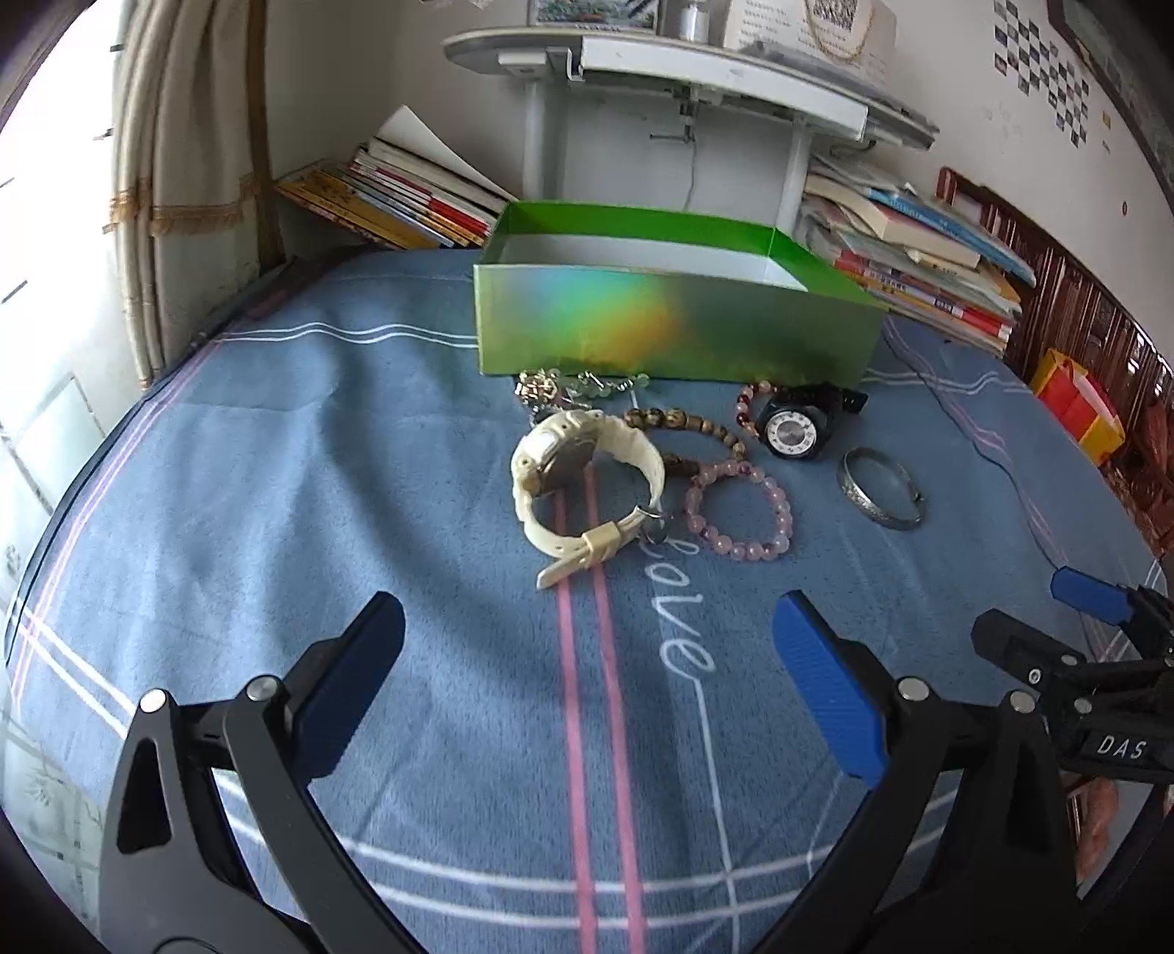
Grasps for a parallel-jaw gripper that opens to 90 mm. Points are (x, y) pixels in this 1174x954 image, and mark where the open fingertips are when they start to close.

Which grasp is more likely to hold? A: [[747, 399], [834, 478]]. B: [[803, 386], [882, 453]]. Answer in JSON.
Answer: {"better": "A", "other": "off_balance"}

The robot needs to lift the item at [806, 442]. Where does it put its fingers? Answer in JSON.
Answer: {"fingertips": [[748, 407], [842, 446]]}

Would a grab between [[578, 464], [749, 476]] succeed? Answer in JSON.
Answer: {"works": false, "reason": "finger_hits_object"}

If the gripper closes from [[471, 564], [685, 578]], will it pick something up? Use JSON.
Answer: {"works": false, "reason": "slips"}

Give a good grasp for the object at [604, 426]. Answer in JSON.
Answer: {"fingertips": [[490, 490], [684, 512]]}

